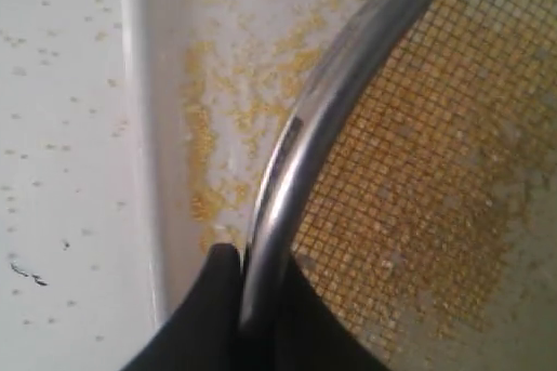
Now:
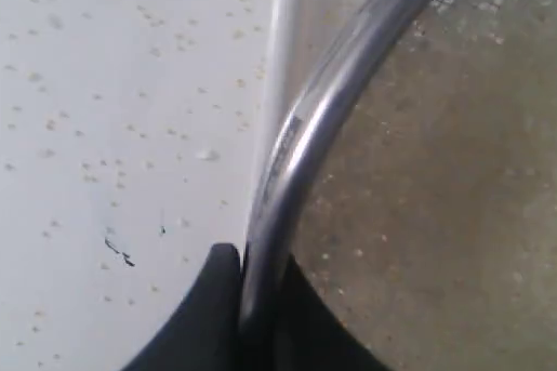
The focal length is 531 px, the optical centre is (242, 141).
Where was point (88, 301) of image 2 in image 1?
[7, 328]
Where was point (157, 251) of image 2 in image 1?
[65, 266]
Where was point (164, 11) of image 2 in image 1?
[18, 33]
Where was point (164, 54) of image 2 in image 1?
[28, 74]
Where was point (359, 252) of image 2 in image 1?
hidden
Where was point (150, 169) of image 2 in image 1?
[40, 187]
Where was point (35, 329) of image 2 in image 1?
out of view
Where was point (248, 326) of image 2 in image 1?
on the gripper
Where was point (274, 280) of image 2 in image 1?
on the gripper
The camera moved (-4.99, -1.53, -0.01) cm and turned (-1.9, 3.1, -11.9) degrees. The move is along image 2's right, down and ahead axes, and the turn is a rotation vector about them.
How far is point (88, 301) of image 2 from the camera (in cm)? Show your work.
In image 1: (7, 328)
Lens distortion: small
With the camera's turn undone = (7, 328) rotated by (1.9, -3.1, 11.9) degrees = (-58, 257)
Shift in x = -58 − 88 = -146 px
Pixels from centre = -58 − 242 = -300 px
Depth = (focal length × move right − pixels from centre × move ahead) / shift = (531 × (-4.99) − (-300) × (-0.01)) / (-146) = (-2649.69 − 3) / (-146) = -2652.69 / (-146) = 18.2 cm
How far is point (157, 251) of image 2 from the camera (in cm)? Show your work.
In image 1: (65, 266)
Lens distortion: small
With the camera's turn undone = (65, 266) rotated by (1.9, -3.1, 11.9) degrees = (13, 207)
Shift in x = 13 − 157 = -144 px
Pixels from centre = 13 − 242 = -229 px
Depth = (focal length × move right − pixels from centre × move ahead) / shift = (531 × (-4.99) − (-229) × (-0.01)) / (-144) = (-2649.69 − 2.29) / (-144) = -2651.98 / (-144) = 18.4 cm
